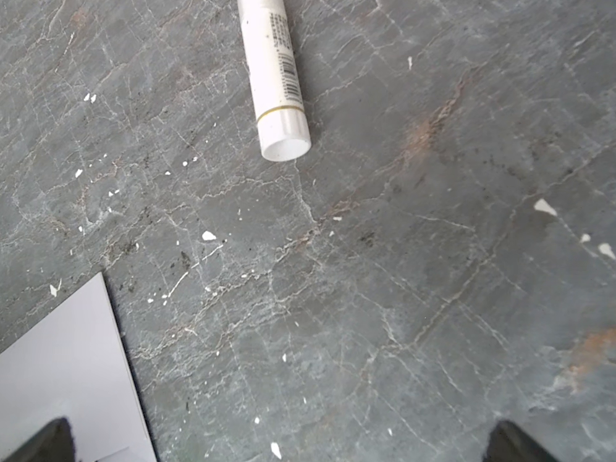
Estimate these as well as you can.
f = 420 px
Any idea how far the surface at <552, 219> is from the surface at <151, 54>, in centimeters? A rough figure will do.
About 25 cm apart.
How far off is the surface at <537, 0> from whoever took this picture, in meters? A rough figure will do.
I'd say 0.18 m.
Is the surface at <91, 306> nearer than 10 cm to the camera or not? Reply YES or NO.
NO
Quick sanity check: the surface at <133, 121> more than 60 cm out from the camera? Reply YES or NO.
NO
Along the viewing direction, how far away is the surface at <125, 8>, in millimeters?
It's roughly 286 mm from the lens.
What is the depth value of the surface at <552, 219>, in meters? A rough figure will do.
0.17 m or so.
